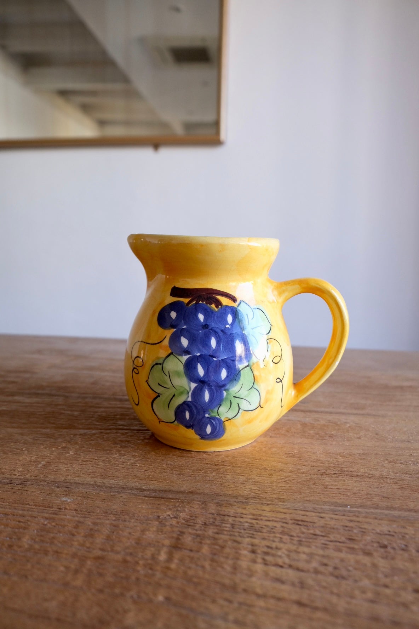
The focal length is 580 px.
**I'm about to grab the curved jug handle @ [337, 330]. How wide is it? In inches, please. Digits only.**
2.1

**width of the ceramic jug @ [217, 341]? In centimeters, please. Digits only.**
15.0

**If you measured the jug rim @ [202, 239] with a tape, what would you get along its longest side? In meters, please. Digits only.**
0.102

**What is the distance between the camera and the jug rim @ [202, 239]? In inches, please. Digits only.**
15.3

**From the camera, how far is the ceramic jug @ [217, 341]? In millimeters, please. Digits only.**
394

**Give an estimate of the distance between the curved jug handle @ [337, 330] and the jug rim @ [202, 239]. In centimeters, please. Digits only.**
12.7

